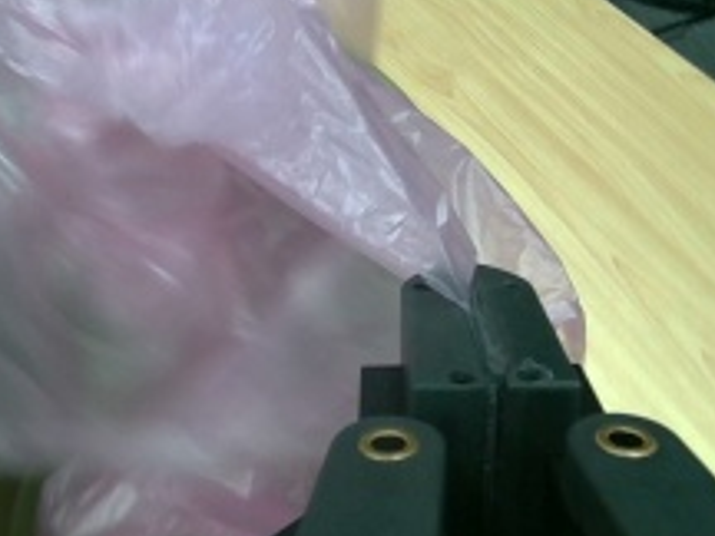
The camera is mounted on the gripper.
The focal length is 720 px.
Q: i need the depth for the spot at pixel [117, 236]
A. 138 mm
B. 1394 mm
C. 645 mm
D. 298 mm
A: A
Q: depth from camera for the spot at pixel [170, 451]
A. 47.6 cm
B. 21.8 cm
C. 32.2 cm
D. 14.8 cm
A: D
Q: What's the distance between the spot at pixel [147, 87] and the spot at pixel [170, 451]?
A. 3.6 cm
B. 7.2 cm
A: B
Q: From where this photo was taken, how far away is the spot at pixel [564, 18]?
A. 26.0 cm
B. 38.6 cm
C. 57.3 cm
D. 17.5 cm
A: C
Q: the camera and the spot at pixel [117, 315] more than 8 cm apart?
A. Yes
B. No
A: A
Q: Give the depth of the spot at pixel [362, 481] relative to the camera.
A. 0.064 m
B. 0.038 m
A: A
